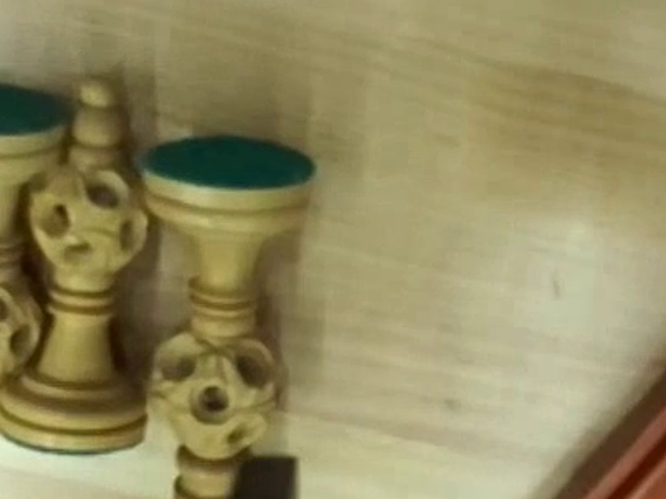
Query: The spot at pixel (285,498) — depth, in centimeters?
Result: Approximately 14.2 cm.
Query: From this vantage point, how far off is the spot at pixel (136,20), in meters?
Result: Close to 0.229 m.
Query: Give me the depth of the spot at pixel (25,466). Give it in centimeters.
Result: 25.8 cm, roughly.
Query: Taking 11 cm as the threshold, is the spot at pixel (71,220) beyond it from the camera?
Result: Yes.
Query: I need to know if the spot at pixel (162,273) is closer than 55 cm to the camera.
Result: Yes.
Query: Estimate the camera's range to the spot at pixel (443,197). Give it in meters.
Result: Roughly 0.233 m.
